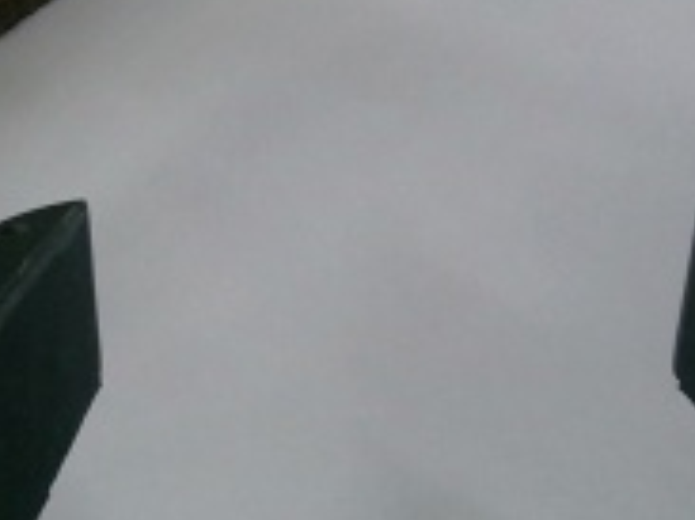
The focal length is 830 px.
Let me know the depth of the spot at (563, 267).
approximately 21.5 centimeters
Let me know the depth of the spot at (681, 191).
approximately 21.8 centimeters
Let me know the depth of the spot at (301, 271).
approximately 23.7 centimeters
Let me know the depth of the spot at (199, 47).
approximately 30.5 centimeters
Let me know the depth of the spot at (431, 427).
approximately 20.2 centimeters
